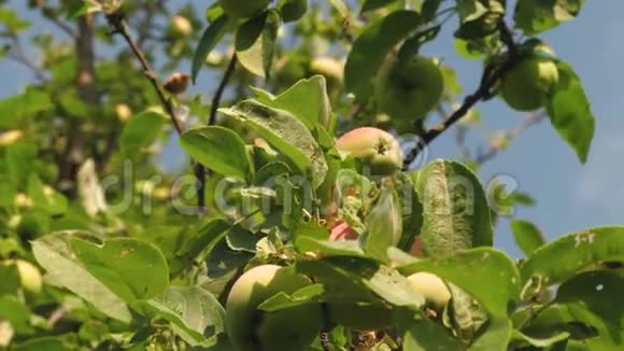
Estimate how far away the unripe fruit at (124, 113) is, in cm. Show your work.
Endpoints: (123, 103), (123, 122)
Real size ≈ 8.9 cm
Apparent size = 122 - 103 = 19 px
Focal length ≈ 980 px
Depth = focal length * real size / apparent size = 980 * 8.9 / 19 = 459.1 cm
